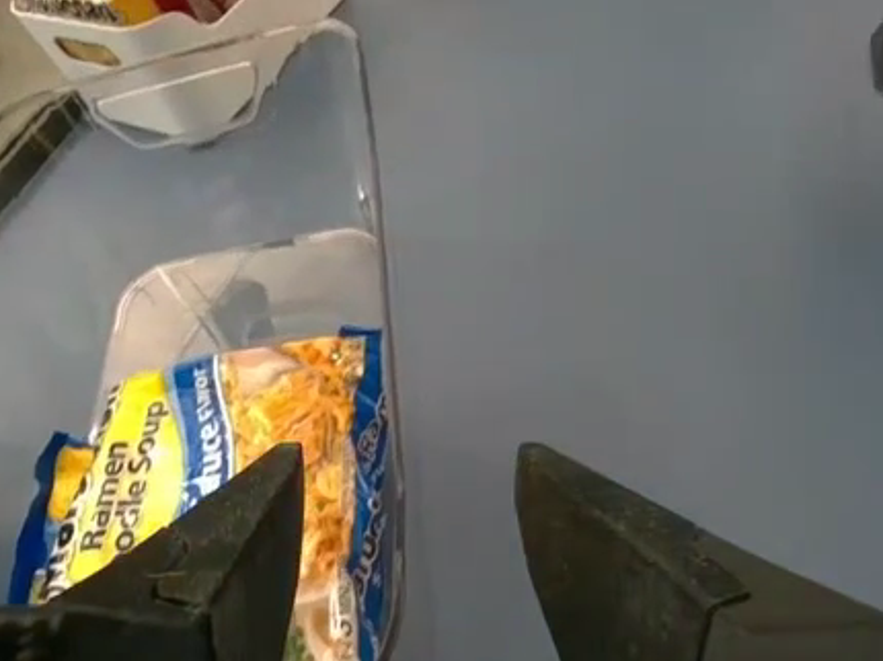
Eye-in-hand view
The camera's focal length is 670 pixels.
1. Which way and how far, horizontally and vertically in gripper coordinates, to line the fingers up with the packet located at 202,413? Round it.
Shift 6 cm left and 4 cm down.
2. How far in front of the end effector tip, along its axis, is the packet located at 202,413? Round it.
I'd say 11 cm.
